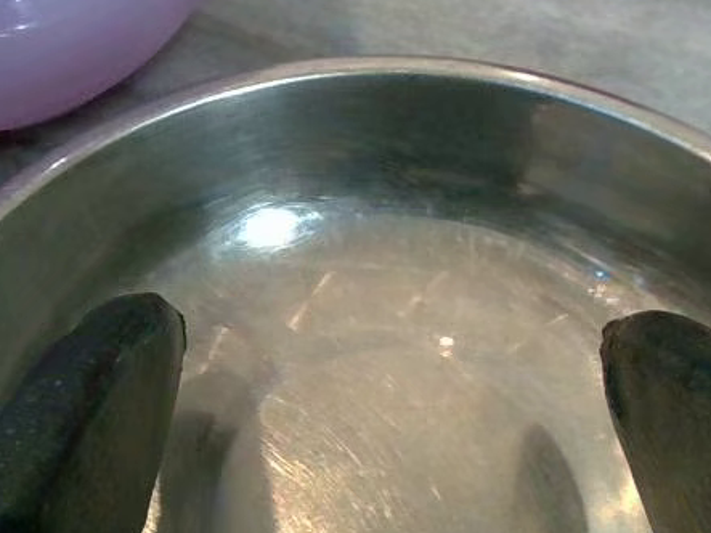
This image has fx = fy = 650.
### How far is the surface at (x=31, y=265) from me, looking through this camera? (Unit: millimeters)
The surface at (x=31, y=265) sits about 106 millimetres away.

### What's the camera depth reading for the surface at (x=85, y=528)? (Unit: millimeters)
63 millimetres or so.

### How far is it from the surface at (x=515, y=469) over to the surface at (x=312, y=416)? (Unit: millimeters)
I'd say 37 millimetres.

